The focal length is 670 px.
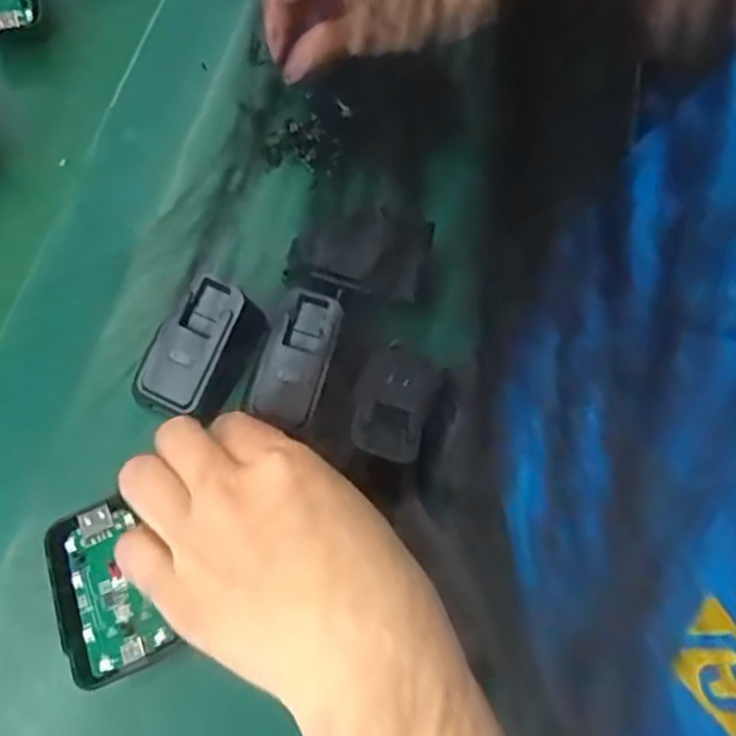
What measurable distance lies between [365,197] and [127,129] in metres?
0.14

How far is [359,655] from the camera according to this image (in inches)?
7.97

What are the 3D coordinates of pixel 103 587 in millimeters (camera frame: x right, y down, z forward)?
(-107, 87, 269)

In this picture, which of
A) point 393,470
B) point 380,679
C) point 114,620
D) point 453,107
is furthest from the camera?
point 453,107

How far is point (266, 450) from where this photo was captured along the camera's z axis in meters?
0.23

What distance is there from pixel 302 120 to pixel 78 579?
0.26 m

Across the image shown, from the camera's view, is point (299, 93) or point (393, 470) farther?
point (299, 93)

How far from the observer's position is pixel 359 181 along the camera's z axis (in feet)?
1.20

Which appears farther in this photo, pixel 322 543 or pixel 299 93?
pixel 299 93

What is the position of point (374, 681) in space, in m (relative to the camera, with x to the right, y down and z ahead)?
(0.000, 0.088, 0.201)

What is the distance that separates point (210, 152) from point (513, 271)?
0.583 ft

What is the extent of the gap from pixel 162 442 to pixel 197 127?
21.2 cm

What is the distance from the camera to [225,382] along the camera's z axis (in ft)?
1.07

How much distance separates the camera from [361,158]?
36.8 centimetres

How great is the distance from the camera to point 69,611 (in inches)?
10.26

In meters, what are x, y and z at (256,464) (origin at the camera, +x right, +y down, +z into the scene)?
(-0.038, 0.031, 0.222)

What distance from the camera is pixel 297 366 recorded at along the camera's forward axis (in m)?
0.30

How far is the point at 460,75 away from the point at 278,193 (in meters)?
0.12

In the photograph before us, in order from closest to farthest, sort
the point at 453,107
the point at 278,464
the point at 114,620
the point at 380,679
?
the point at 380,679 → the point at 278,464 → the point at 114,620 → the point at 453,107

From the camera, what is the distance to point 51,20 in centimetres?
38.0

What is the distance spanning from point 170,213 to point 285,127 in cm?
8.2

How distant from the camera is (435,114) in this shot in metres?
0.36

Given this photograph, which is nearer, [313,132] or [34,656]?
[34,656]
